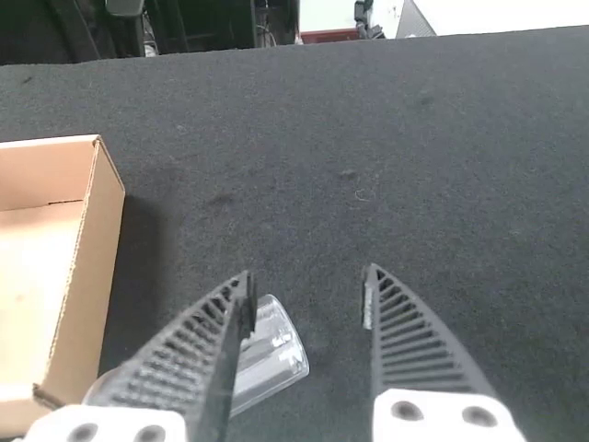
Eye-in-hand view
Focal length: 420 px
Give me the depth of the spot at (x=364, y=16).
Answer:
134.2 centimetres
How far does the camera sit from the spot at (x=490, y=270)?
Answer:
26.4 centimetres
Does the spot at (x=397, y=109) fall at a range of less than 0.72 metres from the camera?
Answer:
Yep
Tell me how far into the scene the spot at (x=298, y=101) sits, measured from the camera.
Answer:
37.1 centimetres
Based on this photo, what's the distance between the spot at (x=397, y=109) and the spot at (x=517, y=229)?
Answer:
14.2 centimetres
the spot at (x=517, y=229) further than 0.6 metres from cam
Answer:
Nope
